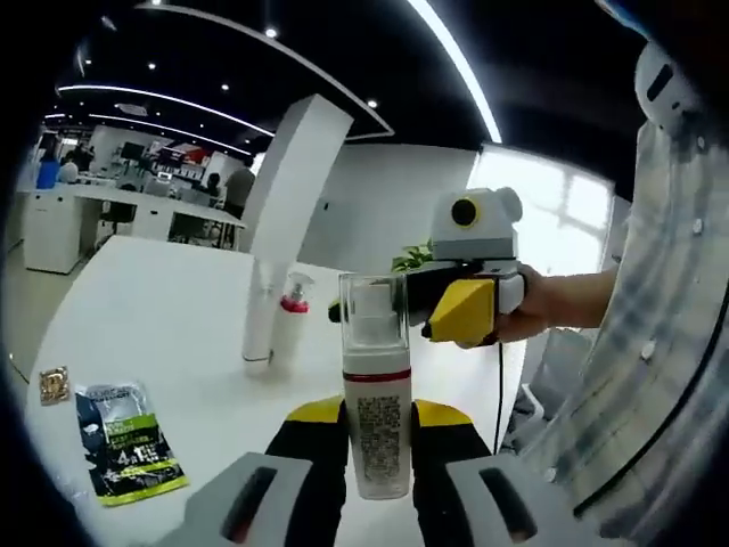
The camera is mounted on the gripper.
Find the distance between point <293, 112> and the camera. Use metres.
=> Around 2.3 m.
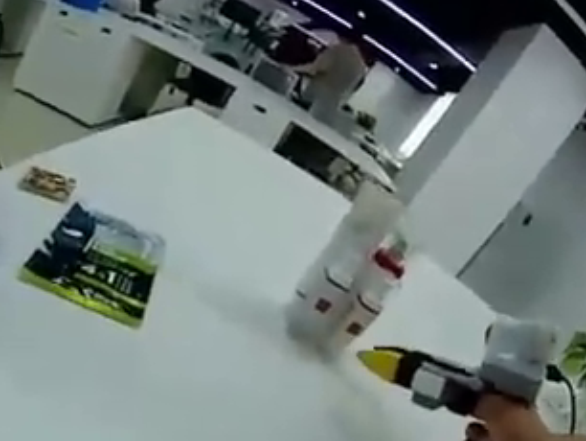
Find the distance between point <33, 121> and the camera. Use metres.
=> Around 2.1 m.
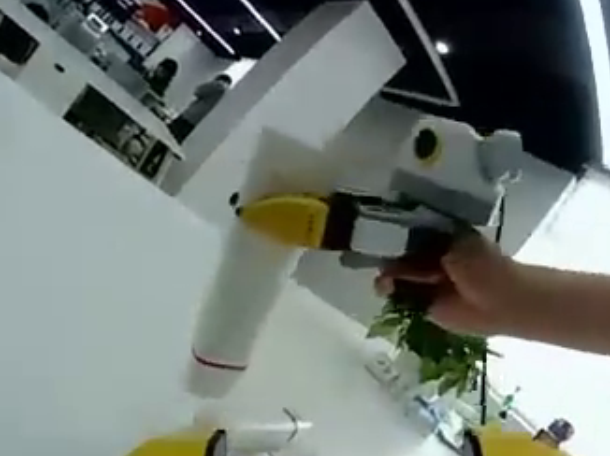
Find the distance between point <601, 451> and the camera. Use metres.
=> Around 1.5 m.
